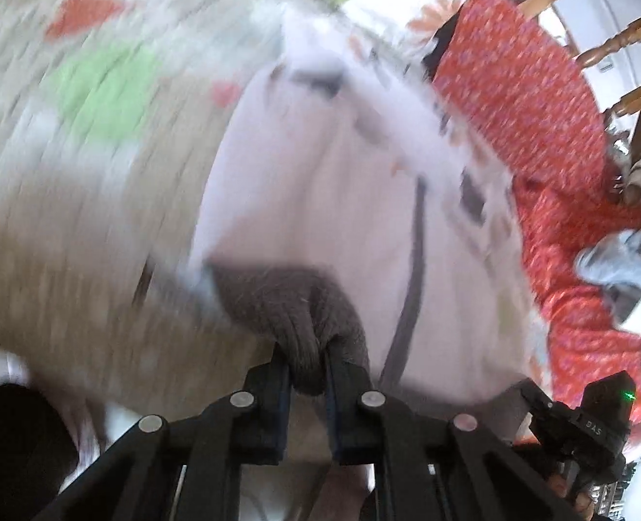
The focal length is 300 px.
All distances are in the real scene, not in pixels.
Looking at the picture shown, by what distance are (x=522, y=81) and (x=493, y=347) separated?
632 mm

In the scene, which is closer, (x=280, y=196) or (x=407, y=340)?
(x=280, y=196)

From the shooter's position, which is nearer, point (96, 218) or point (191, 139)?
point (96, 218)

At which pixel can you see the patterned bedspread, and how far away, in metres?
(66, 131), 0.118 metres

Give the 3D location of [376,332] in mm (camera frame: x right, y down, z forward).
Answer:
(40, 51, 206)

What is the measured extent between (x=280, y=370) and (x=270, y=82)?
260mm

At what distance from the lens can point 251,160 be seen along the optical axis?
190mm

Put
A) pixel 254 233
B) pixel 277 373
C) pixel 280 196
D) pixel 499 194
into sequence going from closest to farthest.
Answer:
pixel 277 373 < pixel 254 233 < pixel 280 196 < pixel 499 194

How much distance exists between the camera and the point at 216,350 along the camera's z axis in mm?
160

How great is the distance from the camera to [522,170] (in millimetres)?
730

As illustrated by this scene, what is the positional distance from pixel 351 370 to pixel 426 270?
0.203 meters

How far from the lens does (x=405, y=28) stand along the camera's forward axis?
427 mm

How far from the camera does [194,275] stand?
0.158m

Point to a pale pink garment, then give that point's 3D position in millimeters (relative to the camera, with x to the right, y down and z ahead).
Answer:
[334,189], at (11, -55, 228)

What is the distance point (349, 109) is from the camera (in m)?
0.299

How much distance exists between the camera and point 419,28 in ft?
1.391

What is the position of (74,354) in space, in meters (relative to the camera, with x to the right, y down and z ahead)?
(-0.139, 0.053, 0.121)

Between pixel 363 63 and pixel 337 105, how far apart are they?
0.161 metres

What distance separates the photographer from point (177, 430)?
6.5cm
